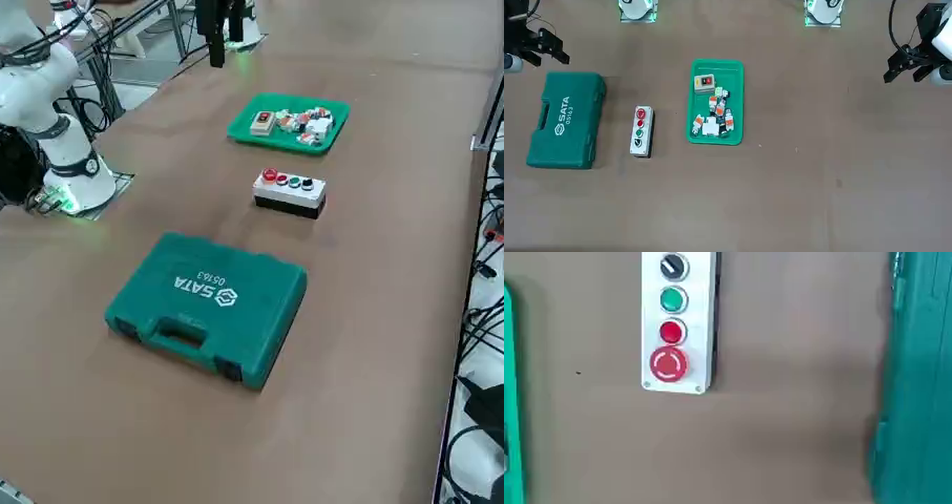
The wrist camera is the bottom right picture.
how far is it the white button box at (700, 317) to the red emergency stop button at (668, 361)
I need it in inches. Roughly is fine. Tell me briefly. The white button box at (700, 317) and the red emergency stop button at (668, 361) are 2in apart.
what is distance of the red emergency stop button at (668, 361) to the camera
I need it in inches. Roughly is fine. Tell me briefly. Measured from the camera, the red emergency stop button at (668, 361) is 20in away.
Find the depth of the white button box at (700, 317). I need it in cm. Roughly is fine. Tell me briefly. The distance between the lens and the white button box at (700, 317) is 51cm.
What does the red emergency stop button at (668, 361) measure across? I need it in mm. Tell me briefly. The red emergency stop button at (668, 361) measures 39mm across.
